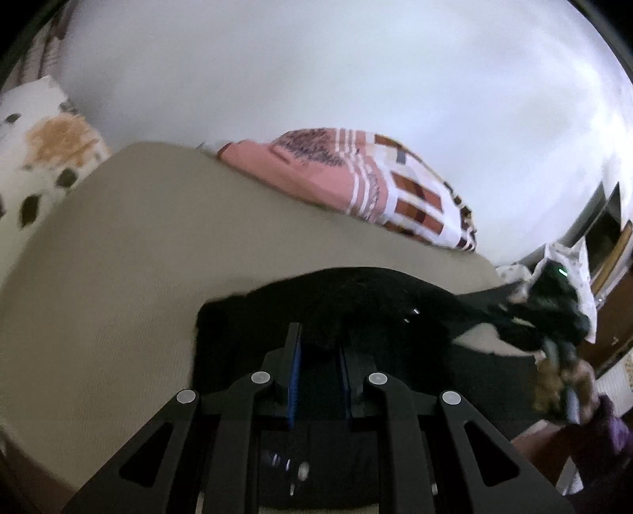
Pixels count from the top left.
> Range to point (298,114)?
50.5 cm
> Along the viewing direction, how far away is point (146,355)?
18.0 cm
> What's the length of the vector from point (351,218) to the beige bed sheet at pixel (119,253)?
41.2 cm
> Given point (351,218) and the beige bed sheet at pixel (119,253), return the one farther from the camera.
Point (351,218)
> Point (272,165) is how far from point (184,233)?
21.9 cm
